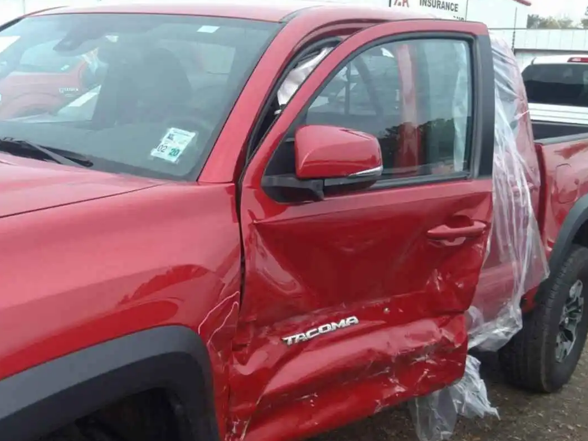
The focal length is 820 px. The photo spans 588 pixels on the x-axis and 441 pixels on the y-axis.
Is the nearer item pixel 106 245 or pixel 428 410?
pixel 106 245

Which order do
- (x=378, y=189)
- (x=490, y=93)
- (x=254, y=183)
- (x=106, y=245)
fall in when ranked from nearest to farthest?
(x=106, y=245)
(x=254, y=183)
(x=378, y=189)
(x=490, y=93)

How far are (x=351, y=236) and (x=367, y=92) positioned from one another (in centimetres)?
57

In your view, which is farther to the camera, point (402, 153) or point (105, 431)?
point (402, 153)

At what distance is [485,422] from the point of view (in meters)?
4.23

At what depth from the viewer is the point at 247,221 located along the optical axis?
2195 millimetres

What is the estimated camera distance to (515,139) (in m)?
3.69

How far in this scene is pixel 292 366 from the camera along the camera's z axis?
7.98 ft

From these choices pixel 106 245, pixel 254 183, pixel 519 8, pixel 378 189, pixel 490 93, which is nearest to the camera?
pixel 106 245

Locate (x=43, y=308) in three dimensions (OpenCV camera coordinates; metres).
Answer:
(-0.51, 0.18, 1.63)

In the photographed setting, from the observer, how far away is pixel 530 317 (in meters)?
4.24

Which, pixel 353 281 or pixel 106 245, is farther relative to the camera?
pixel 353 281

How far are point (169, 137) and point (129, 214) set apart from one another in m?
0.50

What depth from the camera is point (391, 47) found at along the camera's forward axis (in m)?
2.91

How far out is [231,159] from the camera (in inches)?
88.4

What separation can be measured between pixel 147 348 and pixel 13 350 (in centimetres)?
34

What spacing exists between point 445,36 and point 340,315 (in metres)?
1.25

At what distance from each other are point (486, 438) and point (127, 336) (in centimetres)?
275

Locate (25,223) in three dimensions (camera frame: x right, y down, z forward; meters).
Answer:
(-0.58, 0.01, 1.74)

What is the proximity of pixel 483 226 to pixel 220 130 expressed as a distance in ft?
4.01

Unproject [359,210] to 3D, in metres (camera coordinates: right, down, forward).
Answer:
(0.20, -0.03, 2.55)

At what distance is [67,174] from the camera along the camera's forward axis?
213 cm

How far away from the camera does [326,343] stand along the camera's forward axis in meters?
2.56
